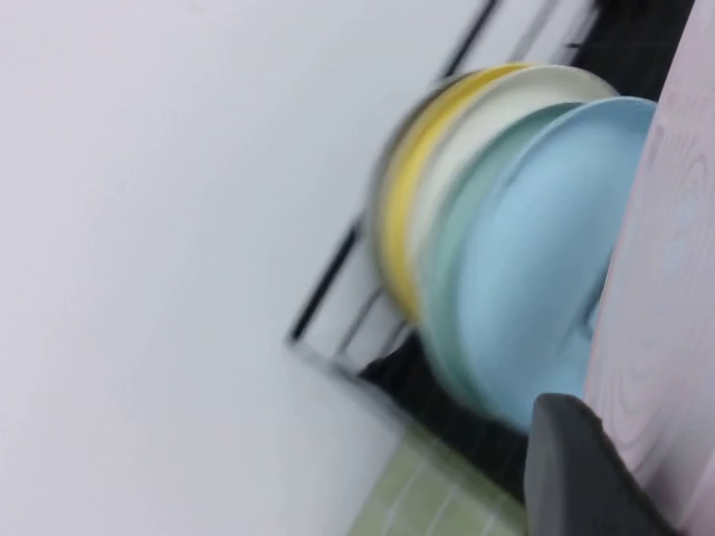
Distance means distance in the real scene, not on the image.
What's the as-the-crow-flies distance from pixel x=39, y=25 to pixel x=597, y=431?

around 38.8 cm

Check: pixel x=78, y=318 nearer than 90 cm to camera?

yes

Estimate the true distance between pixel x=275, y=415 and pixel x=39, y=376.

around 17.3 cm

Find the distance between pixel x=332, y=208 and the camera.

around 50.9 cm

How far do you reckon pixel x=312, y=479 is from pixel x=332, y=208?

around 22.2 cm

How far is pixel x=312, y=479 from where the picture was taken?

around 55.1 cm

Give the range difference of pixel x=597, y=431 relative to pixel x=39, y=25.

around -28.3 cm

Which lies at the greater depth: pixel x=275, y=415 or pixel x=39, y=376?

pixel x=275, y=415

